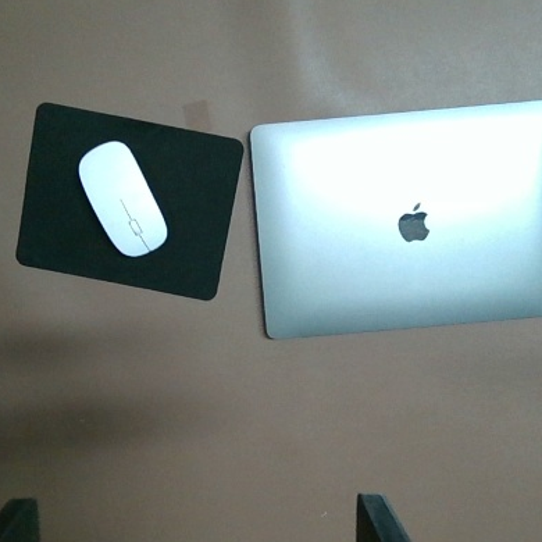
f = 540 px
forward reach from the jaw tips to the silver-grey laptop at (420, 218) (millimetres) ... 376
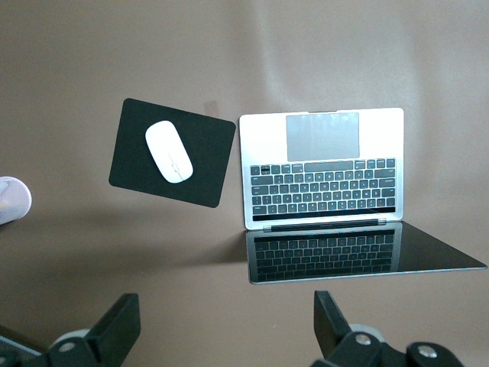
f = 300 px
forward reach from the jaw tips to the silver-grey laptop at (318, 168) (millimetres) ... 389
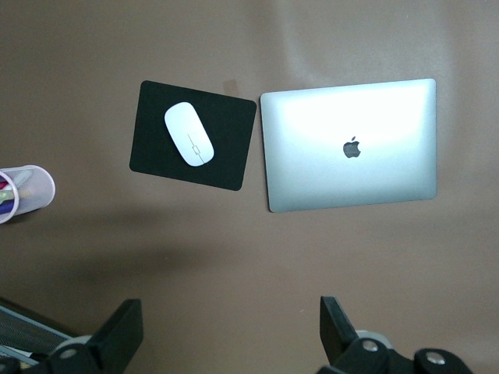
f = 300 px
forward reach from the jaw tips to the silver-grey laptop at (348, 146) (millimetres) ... 377
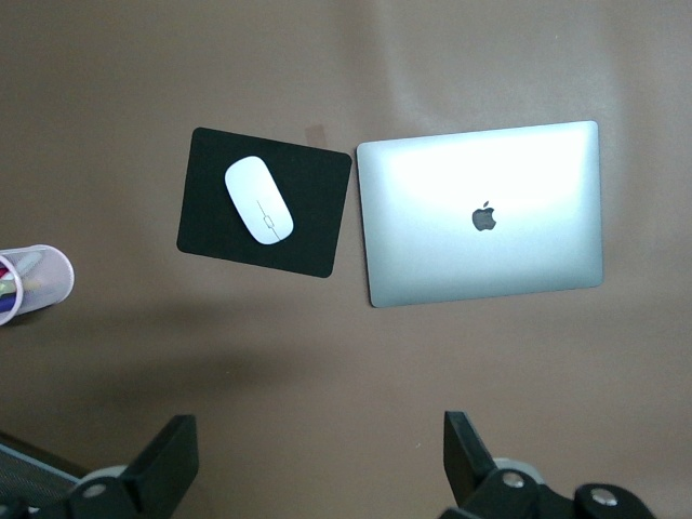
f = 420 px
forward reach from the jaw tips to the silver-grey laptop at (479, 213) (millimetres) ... 377
